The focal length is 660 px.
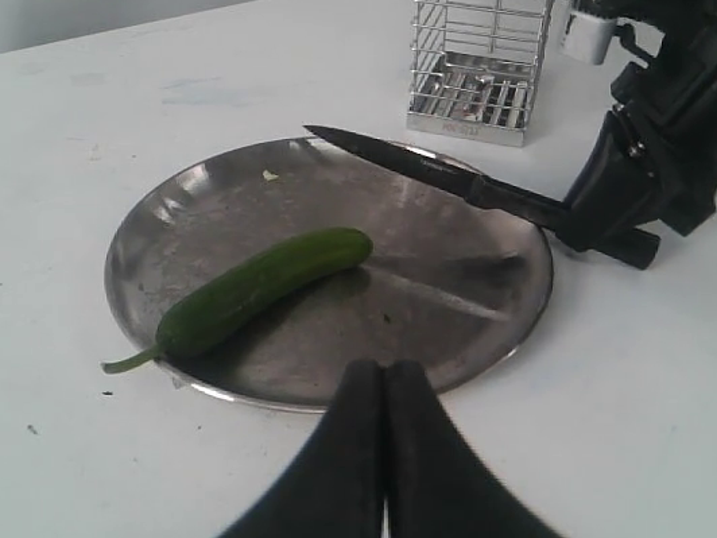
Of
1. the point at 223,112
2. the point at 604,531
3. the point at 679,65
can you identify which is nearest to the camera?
the point at 604,531

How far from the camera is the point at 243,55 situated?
702 mm

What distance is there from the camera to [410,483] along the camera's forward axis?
0.262ft

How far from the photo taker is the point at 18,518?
0.267 meters

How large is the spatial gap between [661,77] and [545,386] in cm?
17.2

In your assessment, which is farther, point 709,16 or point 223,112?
point 223,112

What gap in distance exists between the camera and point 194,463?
0.288 meters

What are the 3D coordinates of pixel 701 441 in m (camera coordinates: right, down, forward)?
(0.154, 0.077, 0.303)

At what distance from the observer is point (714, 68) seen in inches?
12.46

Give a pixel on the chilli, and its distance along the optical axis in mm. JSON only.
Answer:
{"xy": [262, 287], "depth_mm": 358}

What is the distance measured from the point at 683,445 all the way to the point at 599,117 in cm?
35.7

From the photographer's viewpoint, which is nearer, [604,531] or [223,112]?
[604,531]

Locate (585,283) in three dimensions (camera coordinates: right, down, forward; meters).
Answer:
(0.135, 0.009, 0.394)

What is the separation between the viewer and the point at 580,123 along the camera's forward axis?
571 mm

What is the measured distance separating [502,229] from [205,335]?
19.2cm

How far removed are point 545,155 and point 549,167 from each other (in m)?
0.020

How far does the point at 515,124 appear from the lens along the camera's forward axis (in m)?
0.540

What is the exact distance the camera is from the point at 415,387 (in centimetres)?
10.5

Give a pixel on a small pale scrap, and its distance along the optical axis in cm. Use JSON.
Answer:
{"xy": [270, 175], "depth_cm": 45.7}
